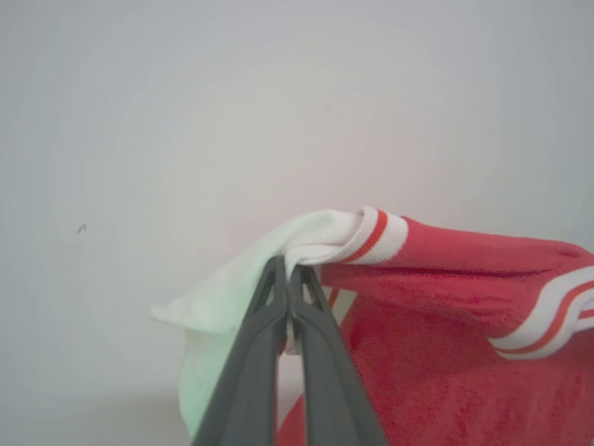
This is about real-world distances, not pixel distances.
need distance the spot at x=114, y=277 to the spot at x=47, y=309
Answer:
roughly 2.5 in
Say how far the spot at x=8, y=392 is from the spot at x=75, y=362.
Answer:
roughly 2.8 in
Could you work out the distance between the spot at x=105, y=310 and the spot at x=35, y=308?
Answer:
roughly 2.2 in
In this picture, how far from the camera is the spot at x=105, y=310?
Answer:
roughly 10.5 in
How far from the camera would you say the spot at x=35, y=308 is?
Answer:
roughly 10.0 in
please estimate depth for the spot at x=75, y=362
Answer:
roughly 10.8 in
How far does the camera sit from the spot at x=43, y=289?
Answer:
roughly 9.9 in
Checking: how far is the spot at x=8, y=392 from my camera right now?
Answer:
roughly 10.6 in
